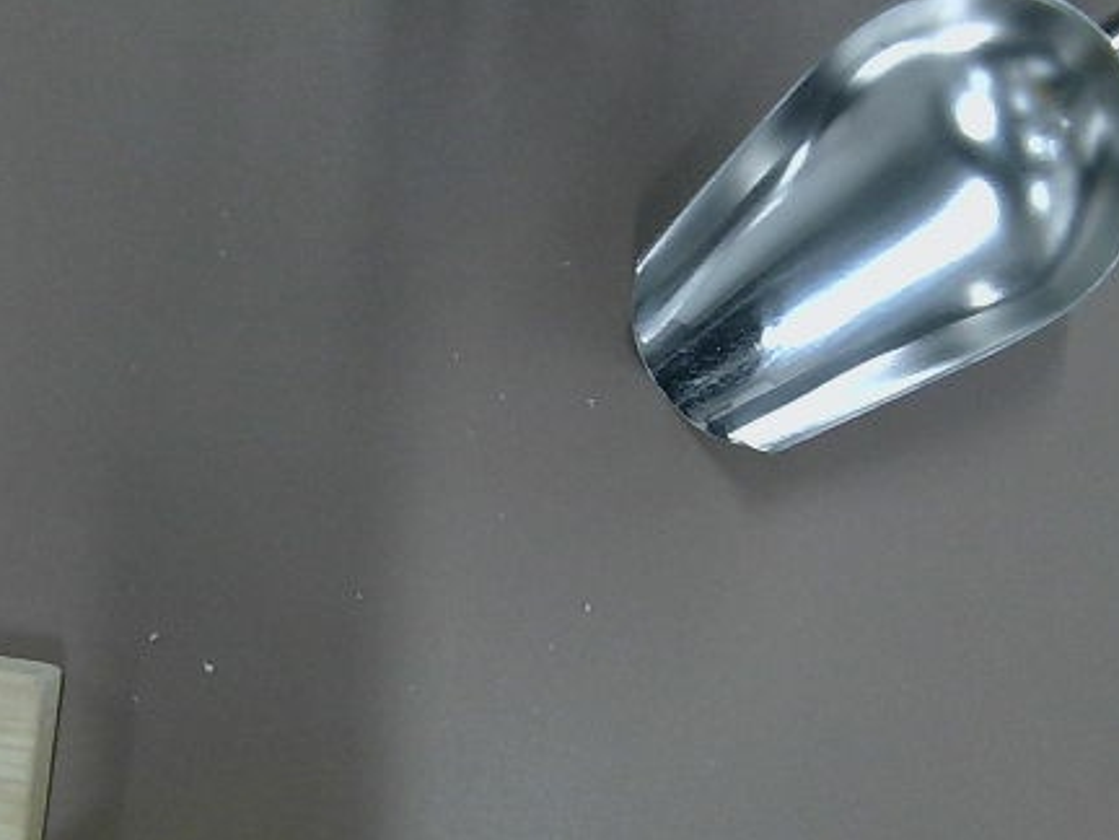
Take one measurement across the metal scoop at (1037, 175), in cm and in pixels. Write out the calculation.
Physical span ≈ 9.3 cm
Opposite edges: (892, 7), (1116, 266)
Span in the image = √((1116 - 892)² + (266 - 7)²) = 342 px
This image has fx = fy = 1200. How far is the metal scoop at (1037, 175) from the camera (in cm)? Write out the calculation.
Depth = focal length · physical span / span in the image = 1200 · 9.3 / 342 = 32.6 cm
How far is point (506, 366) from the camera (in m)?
0.366
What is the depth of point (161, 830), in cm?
37.0
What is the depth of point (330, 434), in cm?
36.7
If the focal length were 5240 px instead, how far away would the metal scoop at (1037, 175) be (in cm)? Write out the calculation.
Depth = focal length · physical span / span in the image = 5240 · 9.3 / 342 = 142.5 cm
